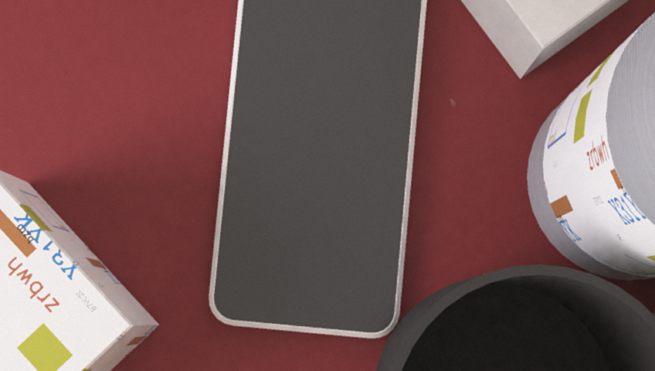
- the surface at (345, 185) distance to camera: 19.8 inches
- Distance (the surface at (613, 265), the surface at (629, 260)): 1.1 inches
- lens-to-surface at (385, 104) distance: 19.9 inches
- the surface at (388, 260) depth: 19.7 inches
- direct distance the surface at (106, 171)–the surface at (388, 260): 4.4 inches
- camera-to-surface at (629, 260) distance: 17.0 inches
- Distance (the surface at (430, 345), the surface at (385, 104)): 3.6 inches
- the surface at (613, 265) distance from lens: 18.1 inches
